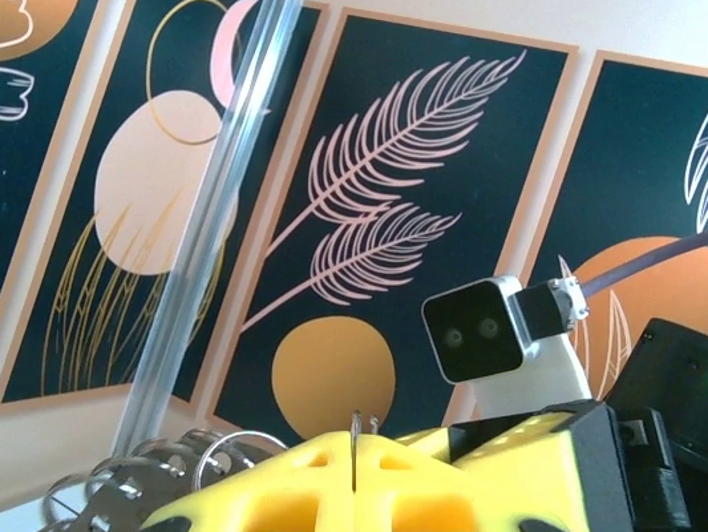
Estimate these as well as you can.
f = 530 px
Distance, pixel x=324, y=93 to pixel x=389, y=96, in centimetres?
Roughly 9.7 cm
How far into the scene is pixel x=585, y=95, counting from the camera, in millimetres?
Roughly 649 mm
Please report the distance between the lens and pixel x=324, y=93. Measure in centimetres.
Roughly 75.2 cm
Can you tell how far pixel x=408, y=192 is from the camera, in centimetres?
Roughly 70.5 cm
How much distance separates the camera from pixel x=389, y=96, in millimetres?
Roughly 723 mm
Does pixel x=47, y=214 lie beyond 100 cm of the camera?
No
